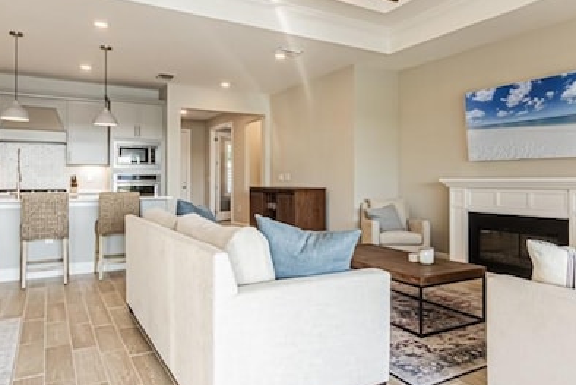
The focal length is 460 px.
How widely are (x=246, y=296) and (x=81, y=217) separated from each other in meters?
4.31

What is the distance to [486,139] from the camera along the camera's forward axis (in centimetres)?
492

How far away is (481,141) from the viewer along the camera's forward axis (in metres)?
4.98

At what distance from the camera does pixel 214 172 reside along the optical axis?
11146 millimetres

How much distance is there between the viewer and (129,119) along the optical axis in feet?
24.3

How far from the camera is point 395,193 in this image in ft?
20.9

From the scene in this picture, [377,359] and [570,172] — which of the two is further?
[570,172]

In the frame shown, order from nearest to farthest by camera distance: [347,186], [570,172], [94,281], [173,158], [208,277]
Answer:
1. [208,277]
2. [570,172]
3. [94,281]
4. [347,186]
5. [173,158]

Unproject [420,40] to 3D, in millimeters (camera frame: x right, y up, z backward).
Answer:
(1502, 1717, -4967)

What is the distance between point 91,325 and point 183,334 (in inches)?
69.1

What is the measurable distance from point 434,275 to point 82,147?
5983 millimetres

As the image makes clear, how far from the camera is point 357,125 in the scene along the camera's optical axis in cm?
606

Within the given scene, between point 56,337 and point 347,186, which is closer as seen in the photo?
point 56,337

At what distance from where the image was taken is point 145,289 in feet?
10.5

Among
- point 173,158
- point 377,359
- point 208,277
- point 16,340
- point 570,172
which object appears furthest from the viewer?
point 173,158

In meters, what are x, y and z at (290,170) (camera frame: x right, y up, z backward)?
(0.06, 0.37, -7.67)

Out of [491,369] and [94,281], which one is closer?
[491,369]

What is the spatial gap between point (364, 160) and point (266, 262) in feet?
13.6

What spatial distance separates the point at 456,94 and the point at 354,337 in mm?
4113

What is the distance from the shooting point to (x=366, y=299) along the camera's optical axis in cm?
226

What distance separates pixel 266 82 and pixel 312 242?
532 centimetres

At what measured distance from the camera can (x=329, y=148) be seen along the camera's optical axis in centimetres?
661

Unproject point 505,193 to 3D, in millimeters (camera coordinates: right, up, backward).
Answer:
(2332, -16, -4676)
